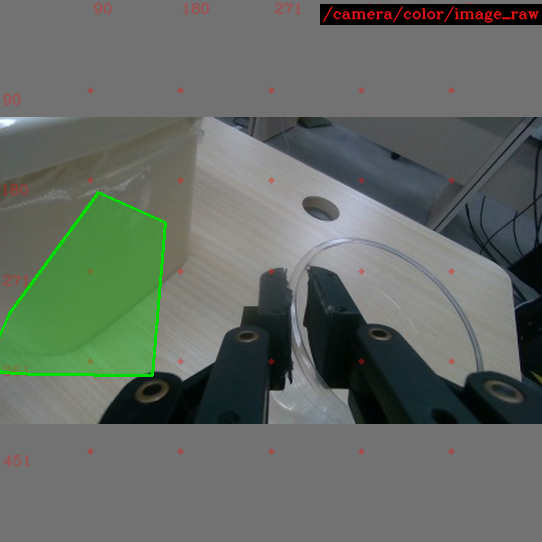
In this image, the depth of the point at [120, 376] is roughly 182 millimeters.
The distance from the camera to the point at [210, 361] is 200 millimeters.
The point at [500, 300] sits 318 millimeters from the camera.
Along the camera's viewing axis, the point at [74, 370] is 177 millimeters out.
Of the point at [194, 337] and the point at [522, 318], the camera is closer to the point at [194, 337].
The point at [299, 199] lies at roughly 354 millimeters from the camera.
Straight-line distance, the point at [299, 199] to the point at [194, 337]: 223 millimeters.
